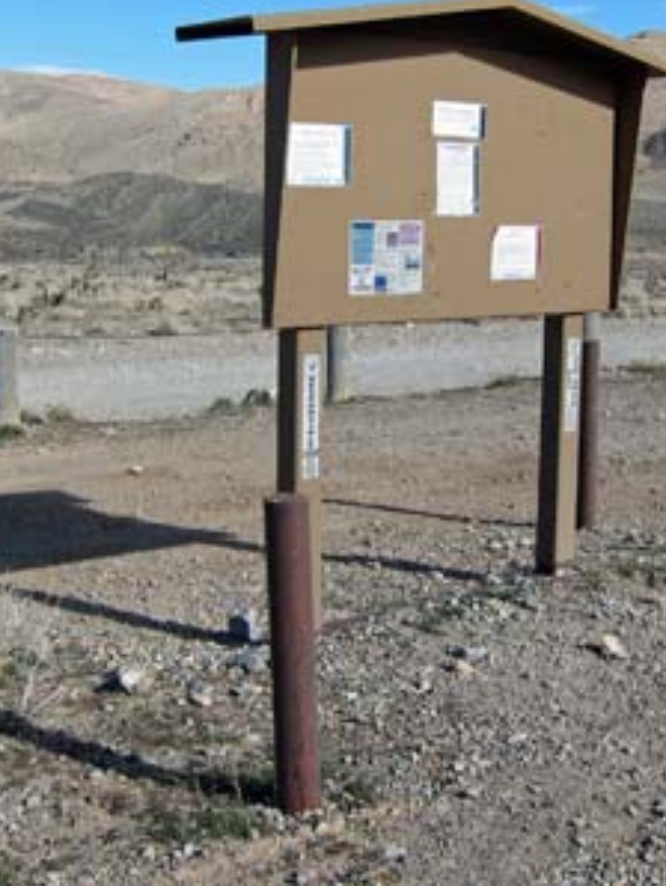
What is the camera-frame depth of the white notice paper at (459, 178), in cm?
723.8
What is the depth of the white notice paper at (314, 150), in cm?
664.1
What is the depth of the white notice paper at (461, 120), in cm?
716.8
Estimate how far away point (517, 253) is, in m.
7.53
